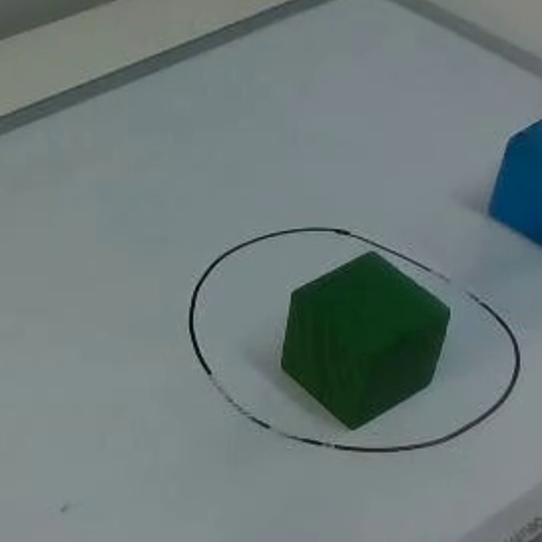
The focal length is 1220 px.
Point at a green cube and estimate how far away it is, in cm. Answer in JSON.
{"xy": [363, 325], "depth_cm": 50.5}
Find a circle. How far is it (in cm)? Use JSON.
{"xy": [244, 289], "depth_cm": 60.1}
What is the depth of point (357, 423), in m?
0.524
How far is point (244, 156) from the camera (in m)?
0.687
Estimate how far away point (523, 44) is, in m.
0.782
